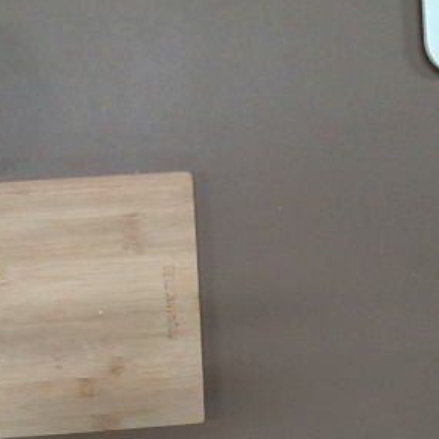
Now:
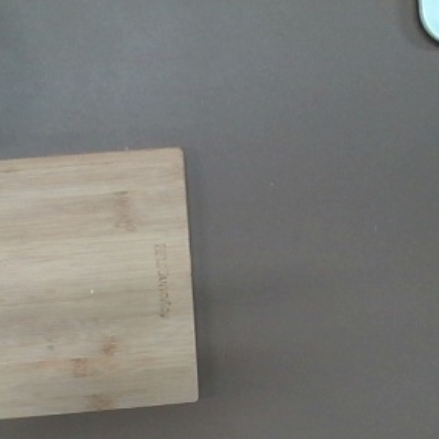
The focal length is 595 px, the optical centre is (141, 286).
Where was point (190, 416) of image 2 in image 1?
[195, 437]
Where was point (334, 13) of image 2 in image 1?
[341, 42]
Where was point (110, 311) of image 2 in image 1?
[118, 331]
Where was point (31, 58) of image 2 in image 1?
[44, 83]
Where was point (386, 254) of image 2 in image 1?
[391, 278]
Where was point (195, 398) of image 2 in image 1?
[200, 419]
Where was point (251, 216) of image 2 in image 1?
[258, 239]
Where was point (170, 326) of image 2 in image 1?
[177, 347]
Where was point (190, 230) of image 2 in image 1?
[198, 252]
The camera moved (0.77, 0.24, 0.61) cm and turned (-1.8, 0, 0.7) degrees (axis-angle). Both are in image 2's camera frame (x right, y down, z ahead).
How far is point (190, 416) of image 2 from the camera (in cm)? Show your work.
Match in image 1: (195, 437)
Lens distortion: small
Corrected for the turn = (195, 437) rotated by (1.8, 0, -0.7) degrees = (196, 417)
Disparity in x = 196 - 190 = 6 px, too small to triangulate
Depth by eye ~ 58.1 cm
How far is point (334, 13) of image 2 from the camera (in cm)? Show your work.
Match in image 1: (341, 42)
Lens distortion: small
Corrected for the turn = (341, 42) rotated by (1.8, 0, -0.7) degrees = (341, 17)
Disparity in x = 341 - 334 = 7 px, too small to triangulate
Depth by eye ~ 51.3 cm
